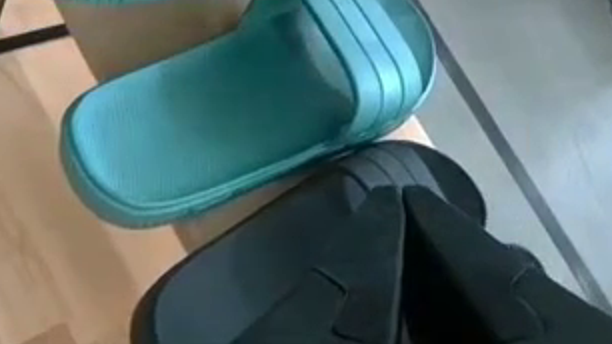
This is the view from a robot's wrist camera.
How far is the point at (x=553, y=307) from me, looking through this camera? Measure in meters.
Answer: 0.065 meters
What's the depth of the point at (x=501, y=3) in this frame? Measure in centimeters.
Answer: 241.2 centimeters
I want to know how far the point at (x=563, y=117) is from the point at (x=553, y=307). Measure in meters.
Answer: 2.481 meters
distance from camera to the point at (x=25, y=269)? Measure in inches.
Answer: 17.8 inches
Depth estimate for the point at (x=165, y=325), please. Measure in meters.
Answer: 0.306 meters
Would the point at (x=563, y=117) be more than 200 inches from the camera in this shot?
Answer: No
